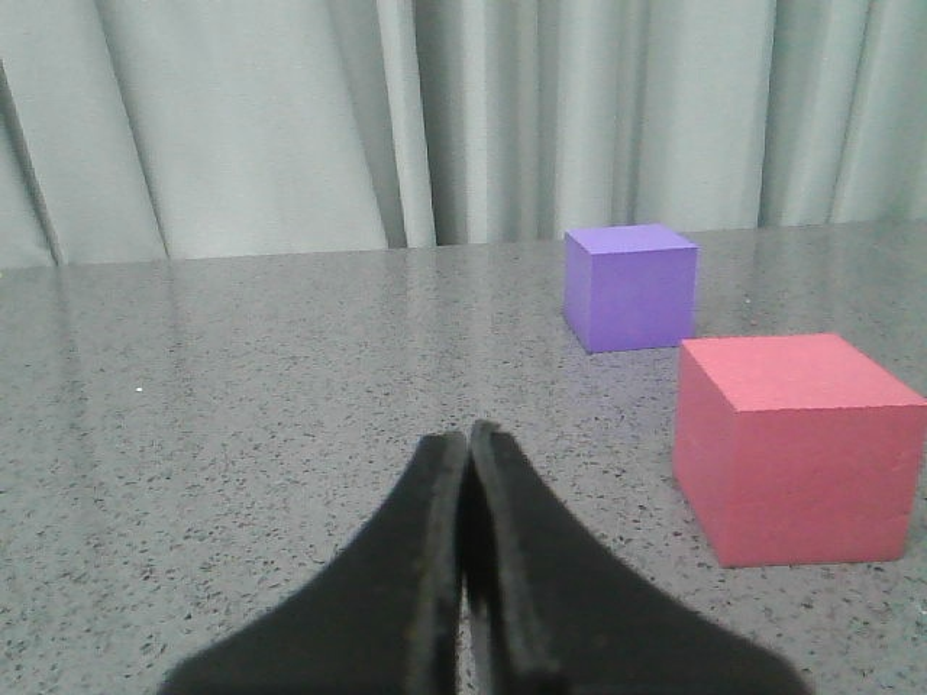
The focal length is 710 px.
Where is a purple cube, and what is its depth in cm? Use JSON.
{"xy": [630, 285], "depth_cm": 39.9}
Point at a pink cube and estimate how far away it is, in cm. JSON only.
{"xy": [790, 446], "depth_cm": 22.3}
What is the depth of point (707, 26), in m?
0.62
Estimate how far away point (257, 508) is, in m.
0.28
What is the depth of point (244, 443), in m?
0.33
